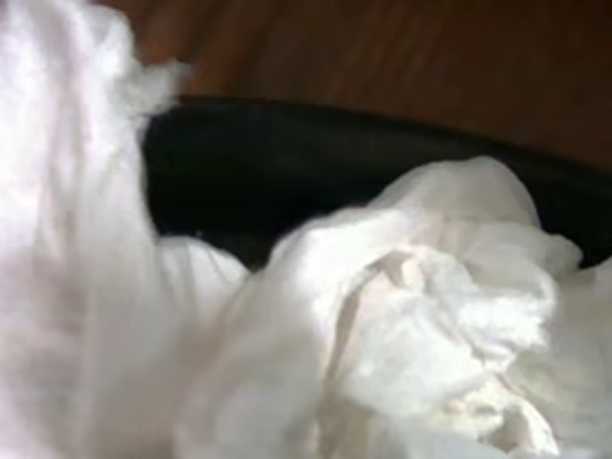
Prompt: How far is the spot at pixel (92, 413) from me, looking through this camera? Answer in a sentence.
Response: I'd say 8 cm.

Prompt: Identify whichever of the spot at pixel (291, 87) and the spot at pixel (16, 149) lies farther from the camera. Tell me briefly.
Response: Probably the spot at pixel (291, 87).

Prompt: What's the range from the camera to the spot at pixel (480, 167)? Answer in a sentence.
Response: That's 8 cm.

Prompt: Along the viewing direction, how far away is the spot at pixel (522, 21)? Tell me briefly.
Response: 10 cm or so.

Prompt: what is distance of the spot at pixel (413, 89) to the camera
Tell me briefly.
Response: Close to 11 cm.

